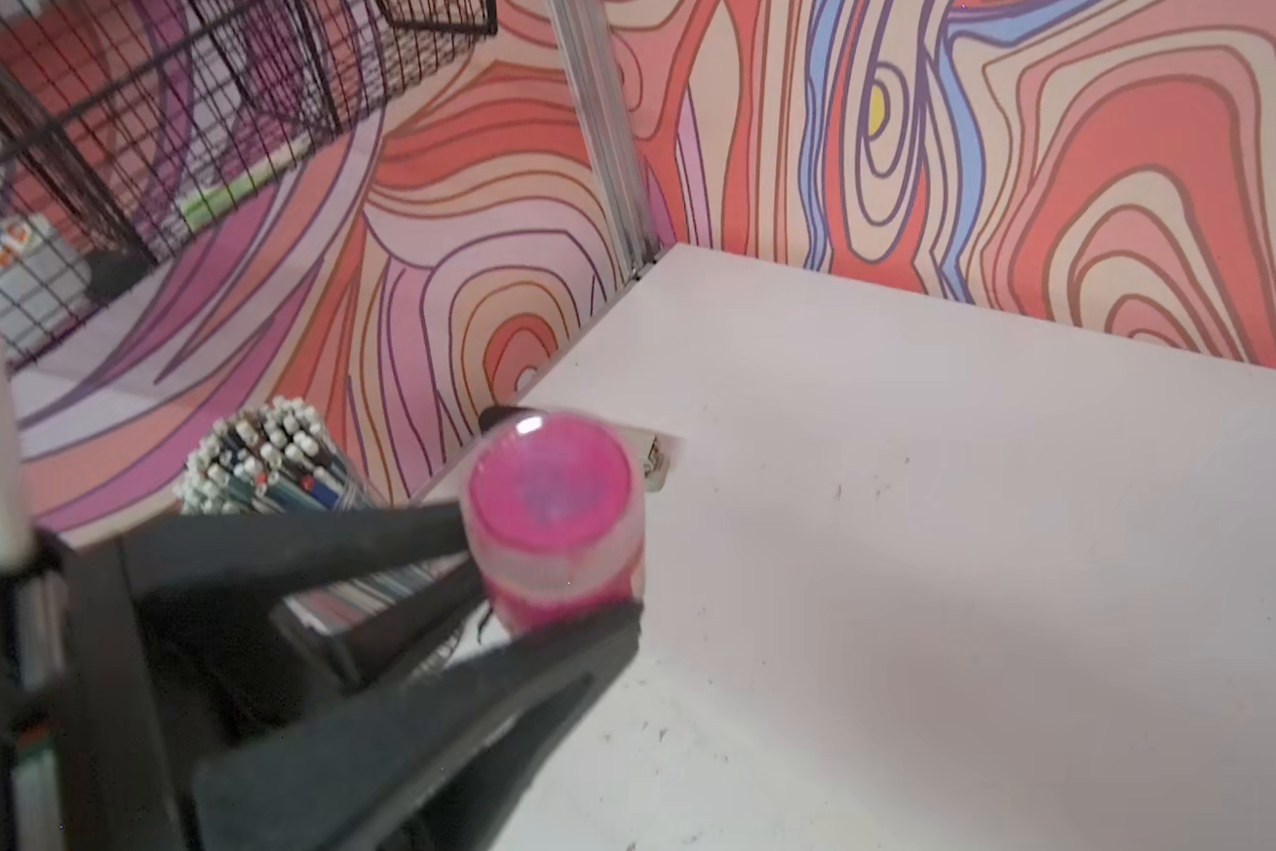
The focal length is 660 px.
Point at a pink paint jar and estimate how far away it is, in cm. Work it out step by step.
Position in the image: (553, 502)
Edge pixels: (525, 415), (585, 611)
Span in pixels = √((585 − 525)² + (611 − 415)²) = 205 px
True span ≈ 3.7 cm
Distance = focal length × true span ÷ span in pixels = 660 × 3.7 ÷ 205 = 11.9 cm
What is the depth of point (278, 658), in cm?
12.6
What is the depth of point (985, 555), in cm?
40.6
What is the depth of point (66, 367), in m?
0.431
